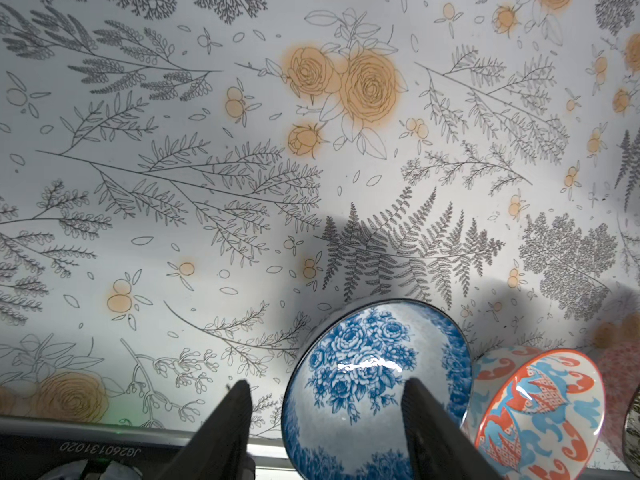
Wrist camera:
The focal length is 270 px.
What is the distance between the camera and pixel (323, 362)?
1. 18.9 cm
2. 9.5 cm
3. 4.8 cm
1
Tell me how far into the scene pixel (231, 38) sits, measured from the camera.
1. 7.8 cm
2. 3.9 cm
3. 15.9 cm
3
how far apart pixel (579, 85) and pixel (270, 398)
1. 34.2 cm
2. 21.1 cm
1
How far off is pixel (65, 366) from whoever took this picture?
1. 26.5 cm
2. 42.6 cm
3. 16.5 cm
3
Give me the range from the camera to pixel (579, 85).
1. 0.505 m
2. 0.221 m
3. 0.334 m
2
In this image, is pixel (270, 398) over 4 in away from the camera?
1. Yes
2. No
1
